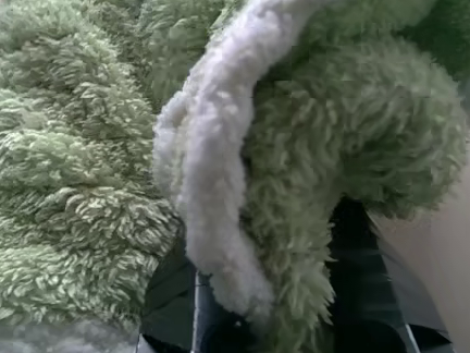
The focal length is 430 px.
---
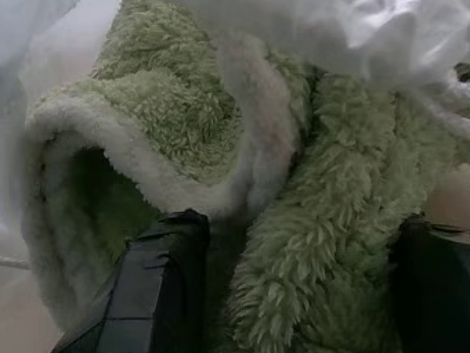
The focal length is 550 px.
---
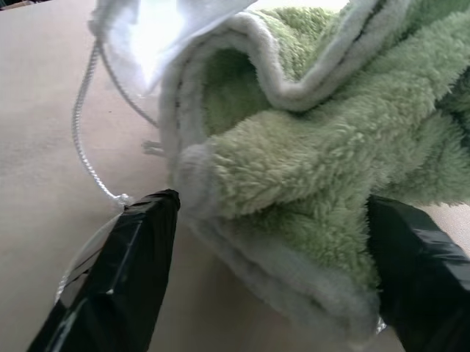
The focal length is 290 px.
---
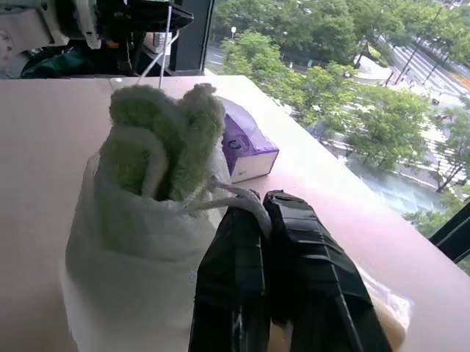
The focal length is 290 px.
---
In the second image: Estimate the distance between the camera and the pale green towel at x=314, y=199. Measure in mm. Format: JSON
{"value_mm": 79}
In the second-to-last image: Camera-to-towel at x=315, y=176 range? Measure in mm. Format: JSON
{"value_mm": 73}
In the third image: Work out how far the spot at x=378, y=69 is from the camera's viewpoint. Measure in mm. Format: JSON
{"value_mm": 76}
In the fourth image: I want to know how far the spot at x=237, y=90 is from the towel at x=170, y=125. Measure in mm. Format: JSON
{"value_mm": 736}
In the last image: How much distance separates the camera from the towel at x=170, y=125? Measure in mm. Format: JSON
{"value_mm": 103}
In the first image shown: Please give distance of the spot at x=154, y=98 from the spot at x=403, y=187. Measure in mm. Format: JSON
{"value_mm": 55}
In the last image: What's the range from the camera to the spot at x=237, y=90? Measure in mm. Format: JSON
{"value_mm": 805}
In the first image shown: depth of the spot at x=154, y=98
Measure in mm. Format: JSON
{"value_mm": 95}
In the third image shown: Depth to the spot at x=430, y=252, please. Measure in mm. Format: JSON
{"value_mm": 62}
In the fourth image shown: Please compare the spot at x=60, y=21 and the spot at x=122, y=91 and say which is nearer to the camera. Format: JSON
{"value": "spot at x=122, y=91"}
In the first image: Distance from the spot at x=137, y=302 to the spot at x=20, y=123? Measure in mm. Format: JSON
{"value_mm": 47}
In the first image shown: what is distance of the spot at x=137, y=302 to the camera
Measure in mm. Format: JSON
{"value_mm": 76}
